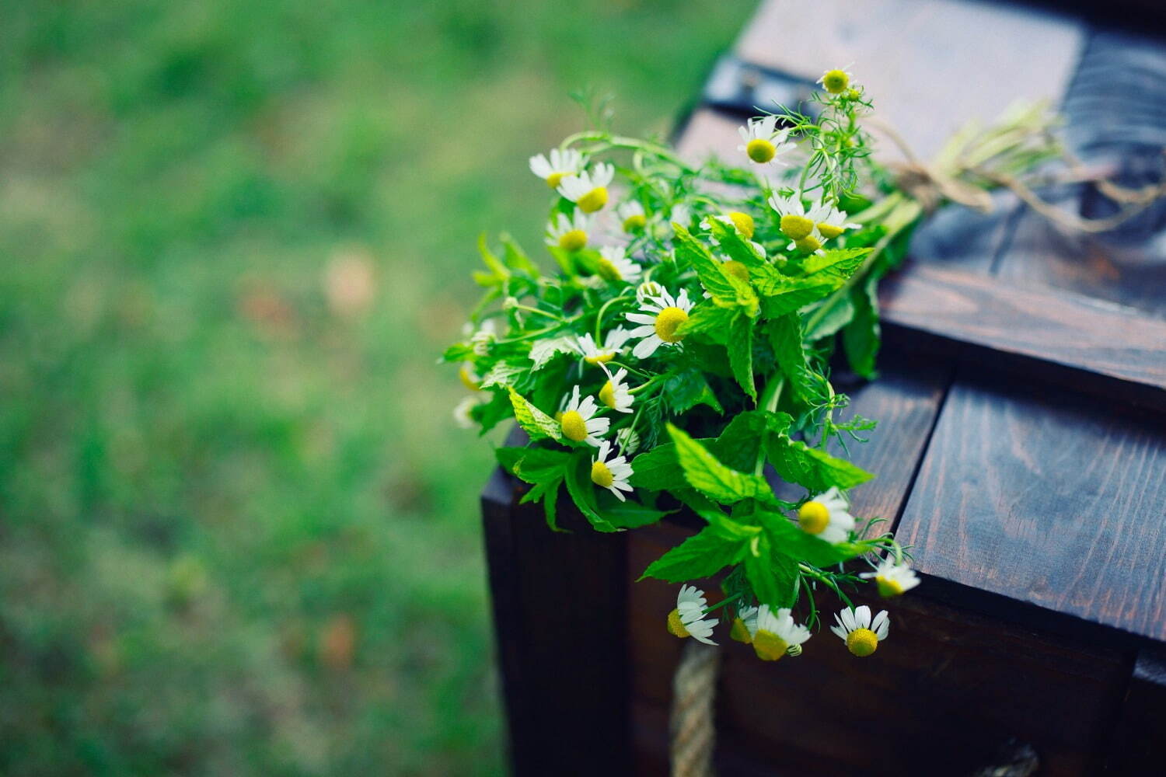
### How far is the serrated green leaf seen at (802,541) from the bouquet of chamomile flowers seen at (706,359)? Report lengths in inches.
2.9 inches

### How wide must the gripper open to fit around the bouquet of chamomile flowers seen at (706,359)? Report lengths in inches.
6.5 inches

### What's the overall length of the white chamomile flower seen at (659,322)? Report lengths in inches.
1.1 inches

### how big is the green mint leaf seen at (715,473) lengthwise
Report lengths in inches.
1.5 inches

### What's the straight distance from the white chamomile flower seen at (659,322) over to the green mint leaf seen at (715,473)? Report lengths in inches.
2.3 inches

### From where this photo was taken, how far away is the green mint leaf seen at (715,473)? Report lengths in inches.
16.9 inches

